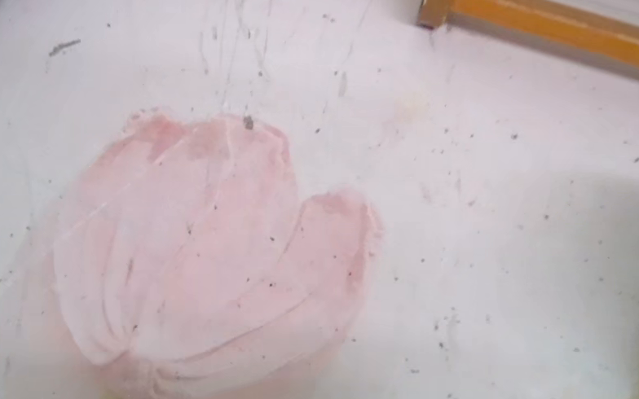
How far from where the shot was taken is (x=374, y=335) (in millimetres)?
179

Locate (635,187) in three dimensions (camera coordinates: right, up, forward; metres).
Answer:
(0.124, 0.003, 0.222)

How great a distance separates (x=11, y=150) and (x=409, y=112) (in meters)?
0.152

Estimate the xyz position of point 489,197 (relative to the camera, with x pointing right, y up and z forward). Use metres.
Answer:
(0.064, 0.000, 0.212)

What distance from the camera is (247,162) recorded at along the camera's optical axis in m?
0.208

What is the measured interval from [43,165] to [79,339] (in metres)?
0.066

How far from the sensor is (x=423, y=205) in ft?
0.680

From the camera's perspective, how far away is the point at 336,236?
19.6cm

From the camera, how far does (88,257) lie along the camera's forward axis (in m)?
0.182

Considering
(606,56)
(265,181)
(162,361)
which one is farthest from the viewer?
(606,56)

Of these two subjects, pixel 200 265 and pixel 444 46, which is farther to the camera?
pixel 444 46

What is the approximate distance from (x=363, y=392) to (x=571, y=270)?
90mm

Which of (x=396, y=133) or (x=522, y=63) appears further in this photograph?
(x=522, y=63)

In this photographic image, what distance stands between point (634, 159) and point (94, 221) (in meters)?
0.211

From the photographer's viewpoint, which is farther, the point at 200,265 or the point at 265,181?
the point at 265,181

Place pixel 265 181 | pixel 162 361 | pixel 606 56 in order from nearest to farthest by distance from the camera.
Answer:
pixel 162 361 → pixel 265 181 → pixel 606 56

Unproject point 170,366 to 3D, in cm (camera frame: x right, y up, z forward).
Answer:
(-4.7, -4.9, 16.7)

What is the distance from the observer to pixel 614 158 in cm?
22.9

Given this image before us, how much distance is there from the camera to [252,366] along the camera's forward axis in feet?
0.555

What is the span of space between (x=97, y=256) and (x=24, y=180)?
41 millimetres

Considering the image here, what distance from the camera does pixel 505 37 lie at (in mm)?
257

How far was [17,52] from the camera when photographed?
8.78 inches

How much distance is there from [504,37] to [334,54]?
79 mm
